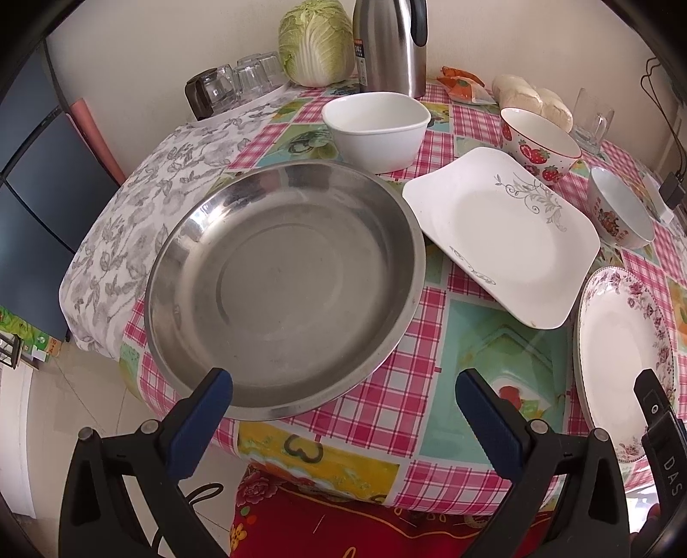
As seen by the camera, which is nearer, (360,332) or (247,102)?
(360,332)

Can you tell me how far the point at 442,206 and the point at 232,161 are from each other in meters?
0.287

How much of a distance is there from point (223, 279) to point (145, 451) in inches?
7.32

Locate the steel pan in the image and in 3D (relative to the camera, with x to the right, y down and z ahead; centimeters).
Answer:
(283, 292), at (-4.6, -0.2, 20.4)

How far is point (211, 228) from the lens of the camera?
23.7cm

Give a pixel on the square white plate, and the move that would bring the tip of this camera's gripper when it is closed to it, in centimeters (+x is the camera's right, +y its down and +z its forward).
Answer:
(502, 232), offset (14.4, -9.1, 7.0)

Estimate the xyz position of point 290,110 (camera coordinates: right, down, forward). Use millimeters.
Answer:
(-90, -318, 367)

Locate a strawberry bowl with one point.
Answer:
(536, 142)

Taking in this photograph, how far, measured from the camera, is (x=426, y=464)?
0.133 meters

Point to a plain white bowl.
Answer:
(373, 129)

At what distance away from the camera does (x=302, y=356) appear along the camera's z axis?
0.179 metres

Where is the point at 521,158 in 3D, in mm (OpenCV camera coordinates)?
(198, -151, 212)

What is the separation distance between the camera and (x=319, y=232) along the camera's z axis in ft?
0.749

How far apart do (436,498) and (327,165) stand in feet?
0.932

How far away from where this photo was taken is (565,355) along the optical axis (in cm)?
14.9

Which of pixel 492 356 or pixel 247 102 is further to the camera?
pixel 247 102

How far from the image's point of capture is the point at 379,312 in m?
0.181

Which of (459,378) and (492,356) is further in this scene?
(492,356)

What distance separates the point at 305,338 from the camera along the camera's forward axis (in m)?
0.185

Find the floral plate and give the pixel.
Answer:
(622, 356)

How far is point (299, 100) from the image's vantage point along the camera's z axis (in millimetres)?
391

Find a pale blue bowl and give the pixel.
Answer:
[618, 210]

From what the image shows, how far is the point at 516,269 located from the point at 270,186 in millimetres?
243
